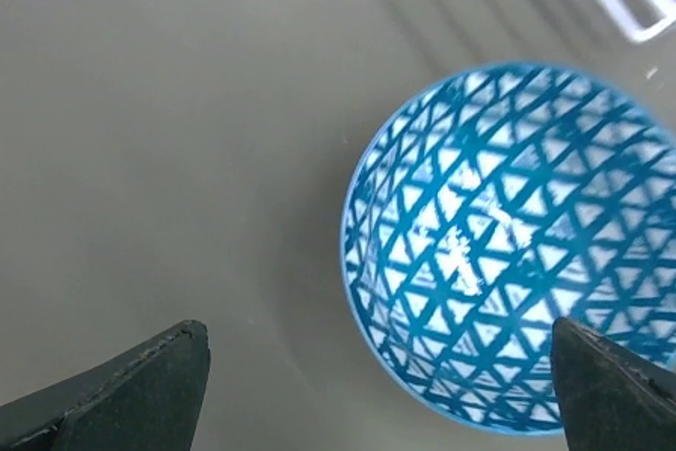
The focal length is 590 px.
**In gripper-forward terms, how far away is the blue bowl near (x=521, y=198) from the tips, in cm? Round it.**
9

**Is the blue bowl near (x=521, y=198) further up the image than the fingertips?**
yes

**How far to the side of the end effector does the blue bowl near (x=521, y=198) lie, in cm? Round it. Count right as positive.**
+6

